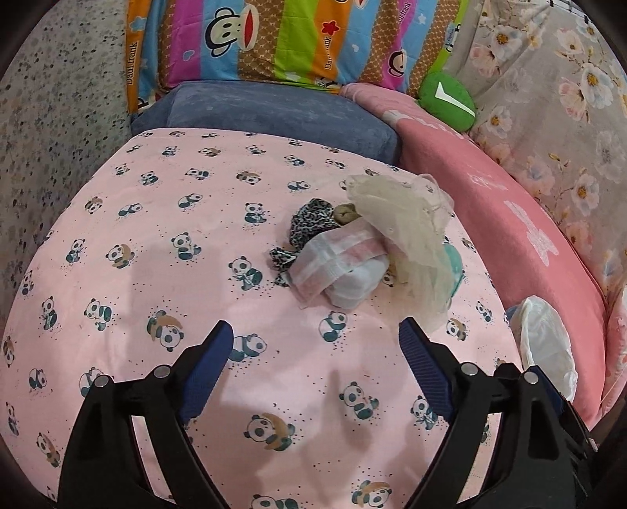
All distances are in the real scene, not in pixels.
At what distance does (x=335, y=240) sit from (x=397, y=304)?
0.109 m

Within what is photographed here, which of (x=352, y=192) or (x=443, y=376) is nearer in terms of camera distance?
(x=443, y=376)

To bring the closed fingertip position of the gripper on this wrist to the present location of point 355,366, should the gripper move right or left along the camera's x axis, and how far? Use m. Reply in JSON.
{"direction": "right", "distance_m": 0.036}

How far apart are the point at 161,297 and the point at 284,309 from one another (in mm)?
113

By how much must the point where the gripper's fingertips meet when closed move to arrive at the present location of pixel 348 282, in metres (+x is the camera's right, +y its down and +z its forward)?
(0.028, -0.013, 0.060)

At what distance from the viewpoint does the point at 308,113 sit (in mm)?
604

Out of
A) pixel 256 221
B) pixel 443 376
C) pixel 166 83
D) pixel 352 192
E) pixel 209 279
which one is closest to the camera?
pixel 443 376

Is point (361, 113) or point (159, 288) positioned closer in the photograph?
point (159, 288)

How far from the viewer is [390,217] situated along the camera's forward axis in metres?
0.177

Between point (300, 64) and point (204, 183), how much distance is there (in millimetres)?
764

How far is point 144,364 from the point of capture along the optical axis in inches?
5.55

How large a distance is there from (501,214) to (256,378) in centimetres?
60.5

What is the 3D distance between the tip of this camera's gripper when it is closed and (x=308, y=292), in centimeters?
7.4

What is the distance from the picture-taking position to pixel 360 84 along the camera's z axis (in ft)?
2.868

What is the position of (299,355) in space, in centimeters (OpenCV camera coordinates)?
(-1.2, 8.3, 18.6)

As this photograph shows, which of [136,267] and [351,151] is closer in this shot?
[136,267]

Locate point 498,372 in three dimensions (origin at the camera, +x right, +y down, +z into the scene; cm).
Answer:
(11.5, 7.4, 10.4)

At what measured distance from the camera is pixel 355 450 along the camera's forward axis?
0.463ft

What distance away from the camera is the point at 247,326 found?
0.624 feet

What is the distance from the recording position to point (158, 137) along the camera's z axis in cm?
35.0

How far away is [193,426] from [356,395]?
132 millimetres

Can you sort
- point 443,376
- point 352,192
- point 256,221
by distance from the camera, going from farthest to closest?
point 256,221
point 352,192
point 443,376

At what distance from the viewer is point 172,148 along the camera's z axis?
331 millimetres

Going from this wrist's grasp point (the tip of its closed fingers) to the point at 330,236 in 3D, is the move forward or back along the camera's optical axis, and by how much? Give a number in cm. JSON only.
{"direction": "forward", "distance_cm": 6.5}

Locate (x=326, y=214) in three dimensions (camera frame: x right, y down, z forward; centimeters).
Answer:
(1.1, -3.8, 22.7)

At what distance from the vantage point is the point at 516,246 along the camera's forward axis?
16.24 inches

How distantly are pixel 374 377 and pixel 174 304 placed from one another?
18.6 cm
